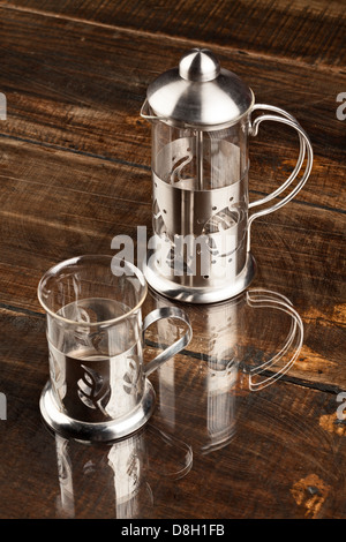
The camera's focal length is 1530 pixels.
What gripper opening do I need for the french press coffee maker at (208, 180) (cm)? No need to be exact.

11 cm.

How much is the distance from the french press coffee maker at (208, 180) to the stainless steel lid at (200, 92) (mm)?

117 mm.

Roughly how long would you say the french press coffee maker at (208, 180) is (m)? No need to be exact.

0.19 m.

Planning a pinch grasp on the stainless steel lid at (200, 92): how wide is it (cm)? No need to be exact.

8 cm.

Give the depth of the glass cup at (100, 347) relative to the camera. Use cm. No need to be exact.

108 cm.

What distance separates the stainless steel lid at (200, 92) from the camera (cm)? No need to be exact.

110 cm.

